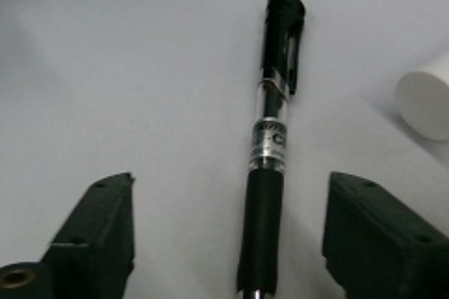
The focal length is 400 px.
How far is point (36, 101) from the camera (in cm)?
17.2
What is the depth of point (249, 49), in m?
0.17
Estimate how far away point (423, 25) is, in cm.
16.0
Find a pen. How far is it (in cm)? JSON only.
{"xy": [256, 281], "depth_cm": 11.3}
